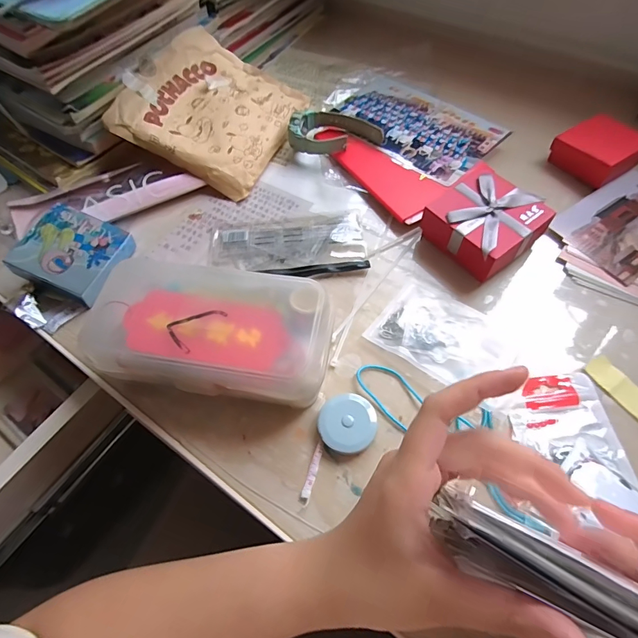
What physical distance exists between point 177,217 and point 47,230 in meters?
0.131

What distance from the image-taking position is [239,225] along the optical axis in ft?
1.511

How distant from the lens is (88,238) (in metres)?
0.417

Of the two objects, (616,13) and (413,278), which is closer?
(413,278)

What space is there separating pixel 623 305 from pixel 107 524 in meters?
0.964

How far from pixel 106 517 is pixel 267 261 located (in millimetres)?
724

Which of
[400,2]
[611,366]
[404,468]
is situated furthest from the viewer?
[400,2]

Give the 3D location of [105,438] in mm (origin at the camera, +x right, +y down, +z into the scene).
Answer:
(-246, 137, 457)

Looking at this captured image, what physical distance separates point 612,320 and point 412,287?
0.189 m

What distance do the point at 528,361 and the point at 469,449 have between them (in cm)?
18.7

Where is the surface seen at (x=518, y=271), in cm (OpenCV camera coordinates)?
(20.6, -4.9, 41.0)

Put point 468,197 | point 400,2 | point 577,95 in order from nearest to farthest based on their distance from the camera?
point 468,197 < point 577,95 < point 400,2

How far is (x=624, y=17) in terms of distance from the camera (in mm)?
489

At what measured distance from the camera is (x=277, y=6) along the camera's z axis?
2.102ft

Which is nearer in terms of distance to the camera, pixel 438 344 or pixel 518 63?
pixel 438 344

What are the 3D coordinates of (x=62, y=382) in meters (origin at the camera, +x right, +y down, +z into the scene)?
(-0.333, 0.082, 0.516)

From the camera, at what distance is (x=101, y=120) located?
47.4 centimetres

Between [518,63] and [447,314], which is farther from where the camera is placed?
[518,63]

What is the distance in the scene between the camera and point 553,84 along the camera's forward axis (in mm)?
580

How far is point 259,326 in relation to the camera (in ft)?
1.084

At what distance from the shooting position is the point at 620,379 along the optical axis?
1.139ft

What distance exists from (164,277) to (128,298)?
0.111 feet

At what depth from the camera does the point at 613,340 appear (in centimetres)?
36.7
